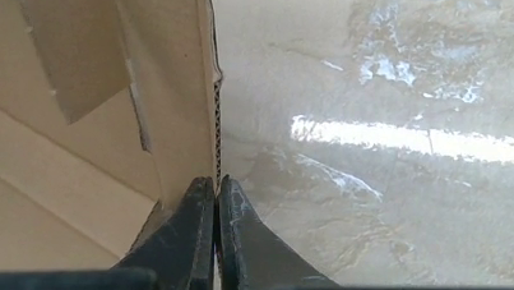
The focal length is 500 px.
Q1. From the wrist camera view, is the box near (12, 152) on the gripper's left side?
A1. Yes.

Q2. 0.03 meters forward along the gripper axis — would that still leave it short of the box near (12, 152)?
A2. Yes.

